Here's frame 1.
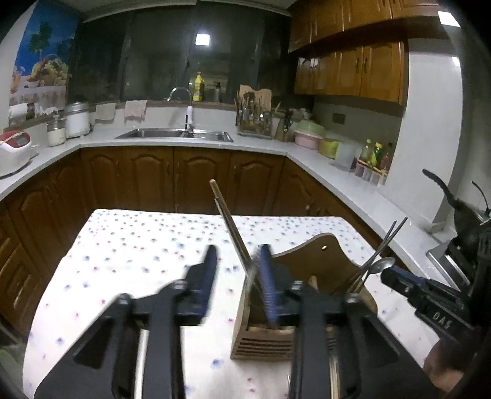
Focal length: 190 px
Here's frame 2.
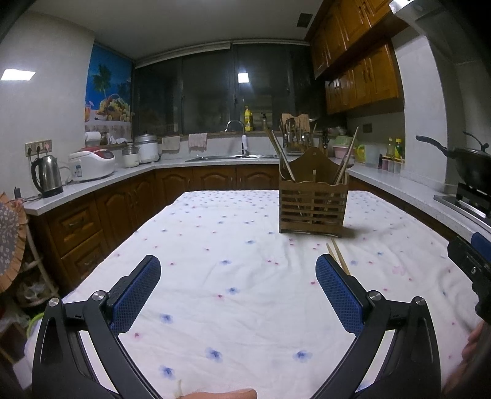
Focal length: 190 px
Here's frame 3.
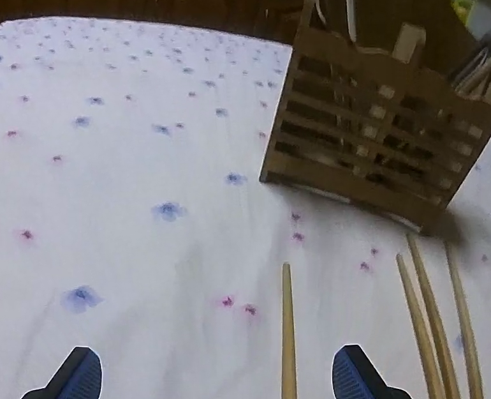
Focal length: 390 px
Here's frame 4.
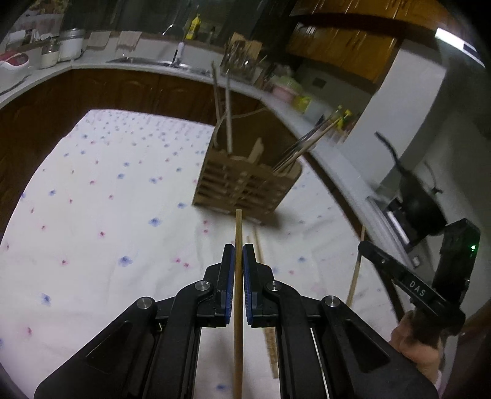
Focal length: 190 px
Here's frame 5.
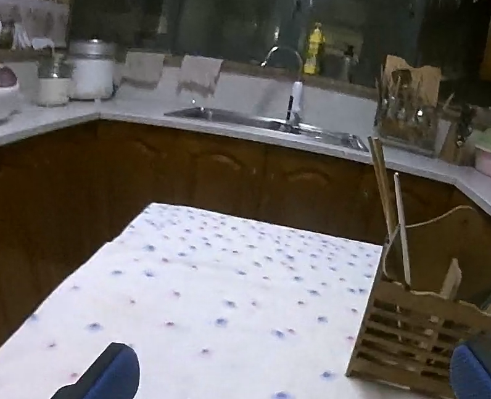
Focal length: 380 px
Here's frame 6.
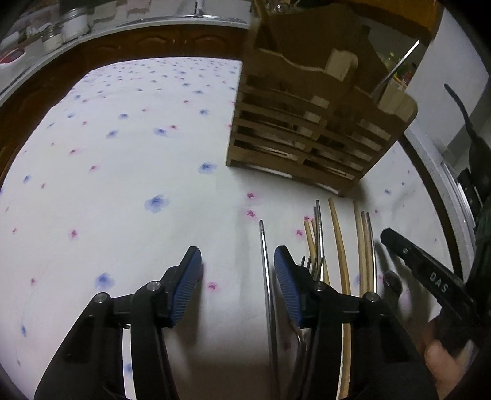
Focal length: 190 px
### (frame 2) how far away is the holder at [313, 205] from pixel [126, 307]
about 14.3 inches

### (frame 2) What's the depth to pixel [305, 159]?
about 15.8 inches

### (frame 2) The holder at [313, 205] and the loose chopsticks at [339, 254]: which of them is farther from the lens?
the holder

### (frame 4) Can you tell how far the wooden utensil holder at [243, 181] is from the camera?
about 11.4 inches

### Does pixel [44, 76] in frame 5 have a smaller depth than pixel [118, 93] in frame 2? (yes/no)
yes

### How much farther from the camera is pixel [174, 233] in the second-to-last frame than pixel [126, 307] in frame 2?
21.0 inches

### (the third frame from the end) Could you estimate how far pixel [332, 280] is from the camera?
about 12.4 inches

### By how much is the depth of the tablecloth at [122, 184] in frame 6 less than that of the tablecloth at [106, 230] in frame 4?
2.7 inches

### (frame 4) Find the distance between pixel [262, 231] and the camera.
about 13.4 inches

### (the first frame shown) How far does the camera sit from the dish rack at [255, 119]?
about 54.1 inches

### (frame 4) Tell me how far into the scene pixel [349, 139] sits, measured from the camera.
about 34.2 inches

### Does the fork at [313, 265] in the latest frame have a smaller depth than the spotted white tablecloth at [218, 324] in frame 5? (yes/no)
yes

